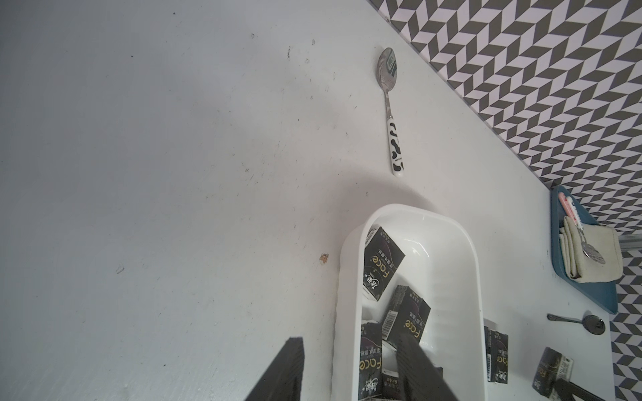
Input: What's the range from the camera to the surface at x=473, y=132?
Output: 44.7 cm.
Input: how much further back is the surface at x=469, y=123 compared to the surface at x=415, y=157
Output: 8.1 cm.
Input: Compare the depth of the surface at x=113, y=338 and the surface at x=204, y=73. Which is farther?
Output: The surface at x=204, y=73.
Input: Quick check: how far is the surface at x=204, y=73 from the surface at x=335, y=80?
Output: 16.4 cm.
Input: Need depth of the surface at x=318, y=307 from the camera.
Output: 24.1 cm.
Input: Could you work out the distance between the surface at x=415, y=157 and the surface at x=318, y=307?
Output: 26.1 cm.
